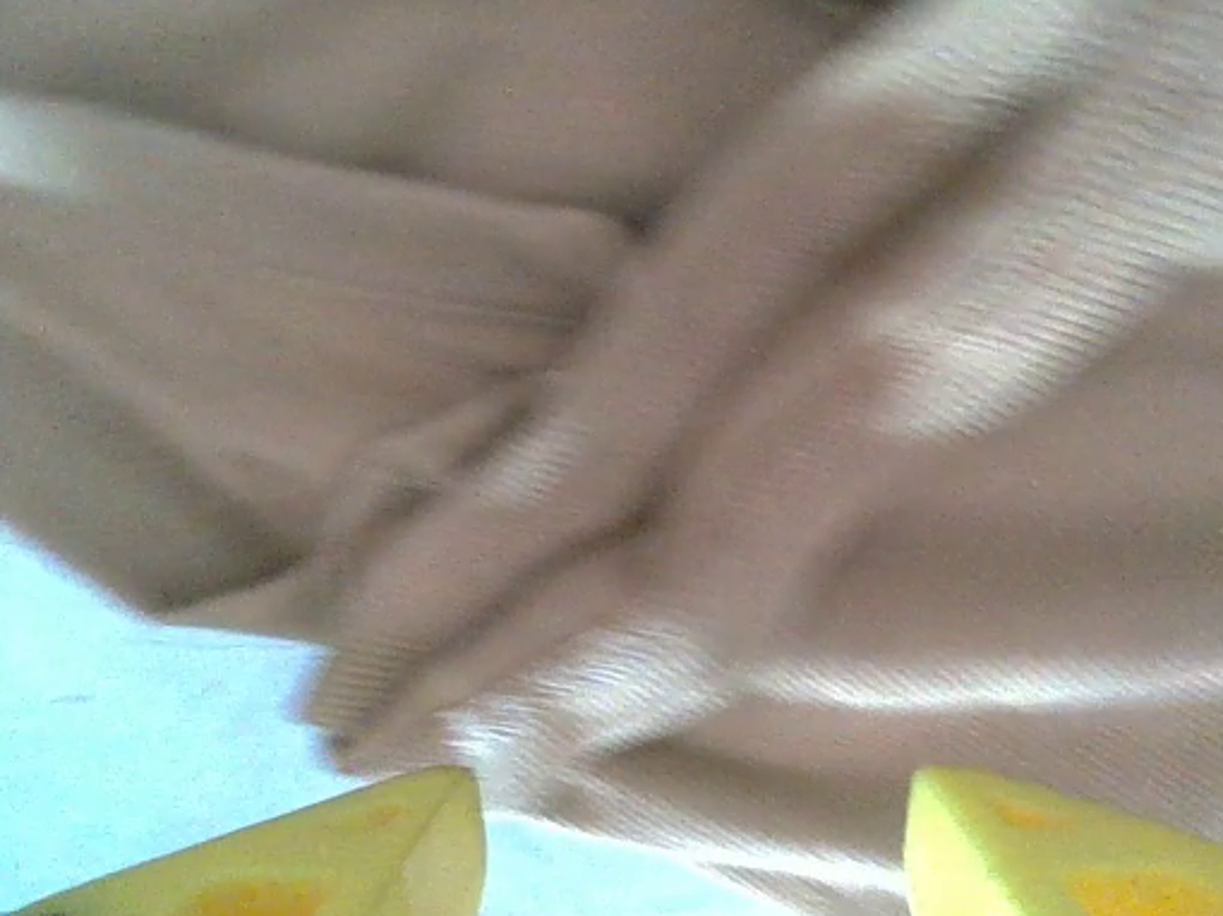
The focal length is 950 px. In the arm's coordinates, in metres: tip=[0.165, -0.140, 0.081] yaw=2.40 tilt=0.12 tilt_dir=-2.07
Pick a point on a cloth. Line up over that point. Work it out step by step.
Cloth: at (778, 348)
Going straight down, the gripper lands at: (699, 629)
Offset right in the image ≈ 0.011 m
Offset up in the image ≈ 0.036 m
Image right, in the arm's axes = (cos(yaw), sin(yaw)) = (cos(2.40), sin(2.40)) = (-0.737, 0.675)
Image up, in the arm's axes = (-sin(yaw), cos(yaw)) = (-0.675, -0.737)
Move = offset right * image right + offset up * image up = 0.011 * (-0.737, 0.675) + 0.036 * (-0.675, -0.737) = (-0.032, -0.019) m
Goal = tip + move = (0.165, -0.140) + (-0.032, -0.019) = (0.133, -0.159) m
Length of the move = sqrt((-0.032)^2 + (-0.019)^2) = 0.037 m
Lined up before moving (within 0.02 m)? 0.037 >= 0.02, so no
